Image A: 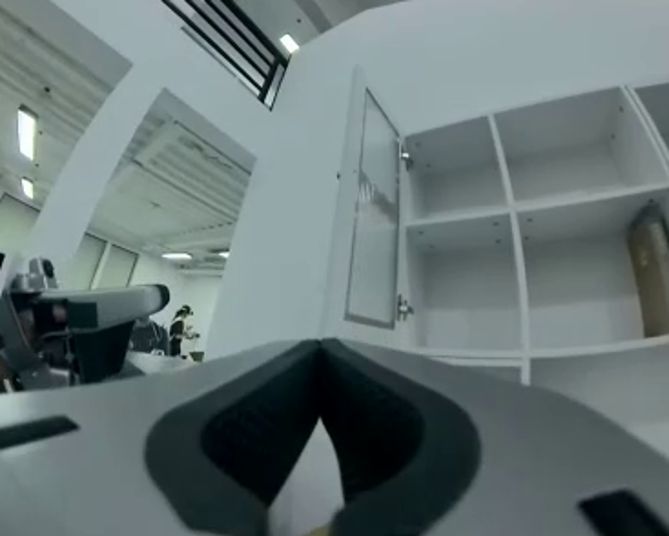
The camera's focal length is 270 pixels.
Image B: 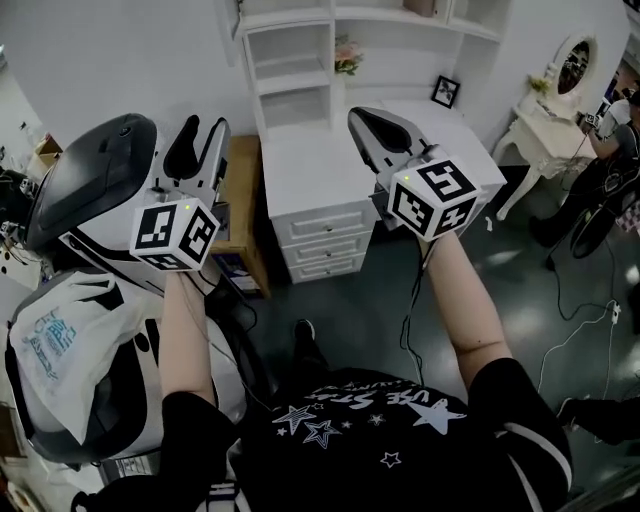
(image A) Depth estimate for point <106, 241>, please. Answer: 202.3 inches.
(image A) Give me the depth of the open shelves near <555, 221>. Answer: Roughly 23.4 inches.
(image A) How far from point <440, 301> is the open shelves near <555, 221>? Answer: Just about 15.4 inches.
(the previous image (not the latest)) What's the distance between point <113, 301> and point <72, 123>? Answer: Roughly 121.8 inches in a straight line.
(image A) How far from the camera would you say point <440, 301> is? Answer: Close to 32.7 inches.
